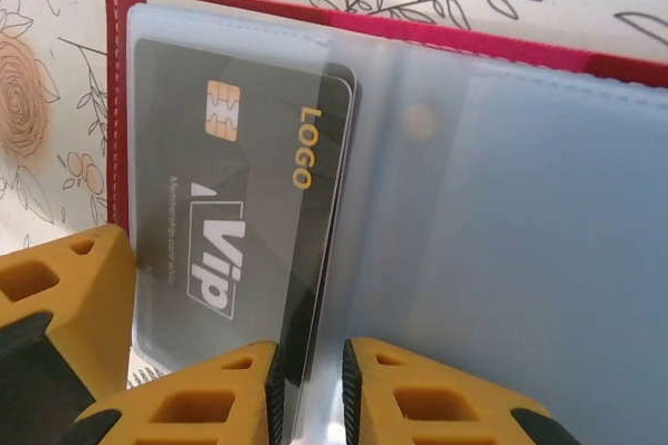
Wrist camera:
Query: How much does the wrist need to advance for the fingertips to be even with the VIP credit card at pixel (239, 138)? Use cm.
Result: The approach depth from the fingertips to the VIP credit card at pixel (239, 138) is about 1.6 centimetres.
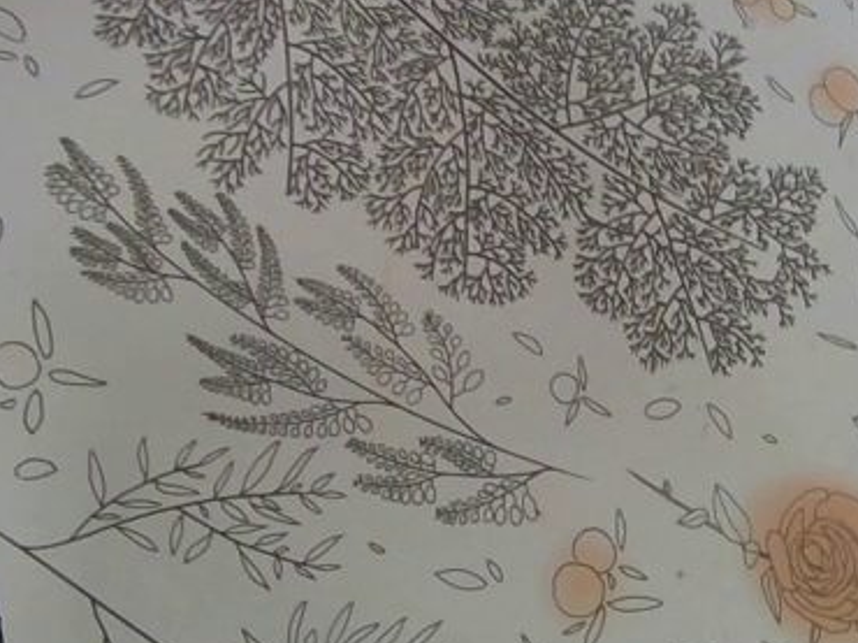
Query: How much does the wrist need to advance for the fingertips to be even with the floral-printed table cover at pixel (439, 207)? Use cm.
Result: The approach depth from the fingertips to the floral-printed table cover at pixel (439, 207) is about 9.4 centimetres.
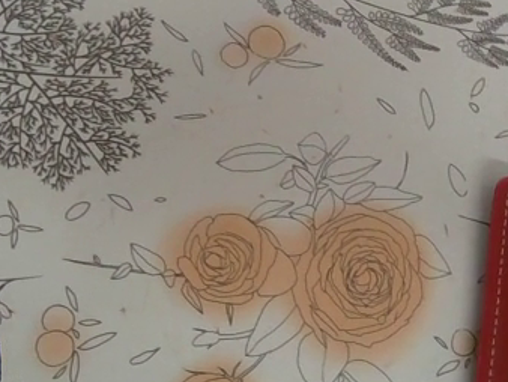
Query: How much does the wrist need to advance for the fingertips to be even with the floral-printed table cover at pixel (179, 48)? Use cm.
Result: The approach depth from the fingertips to the floral-printed table cover at pixel (179, 48) is about 10.3 centimetres.
